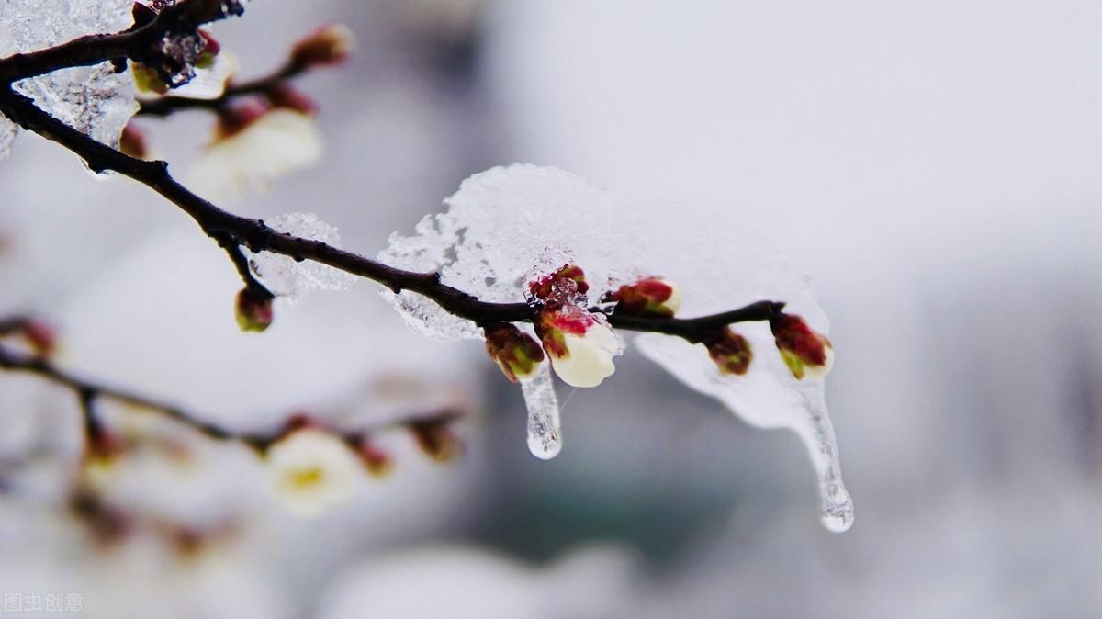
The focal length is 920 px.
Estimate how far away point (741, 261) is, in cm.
9.7
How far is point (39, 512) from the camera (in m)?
0.200
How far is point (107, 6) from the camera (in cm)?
8.6
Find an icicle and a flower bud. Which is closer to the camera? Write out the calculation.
Icicle: at (826, 464), depth: about 9.5 cm
Flower bud: at (310, 470), depth: about 15.0 cm
Comparison: 9.5 < 15.0
Answer: icicle
